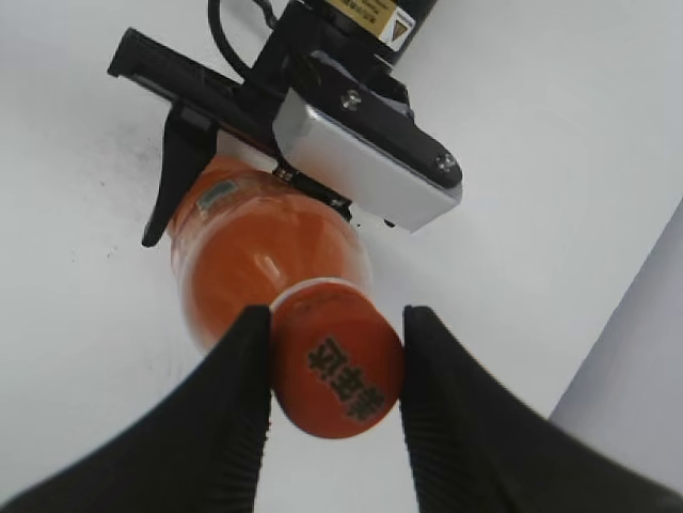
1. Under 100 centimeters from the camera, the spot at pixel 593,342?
yes
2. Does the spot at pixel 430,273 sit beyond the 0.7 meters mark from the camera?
no
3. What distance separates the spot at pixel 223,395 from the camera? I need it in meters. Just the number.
0.082
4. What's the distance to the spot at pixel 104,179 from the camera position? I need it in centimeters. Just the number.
30.2
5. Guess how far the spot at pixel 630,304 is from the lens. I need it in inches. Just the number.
18.3
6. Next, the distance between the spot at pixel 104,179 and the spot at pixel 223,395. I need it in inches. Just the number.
10.1
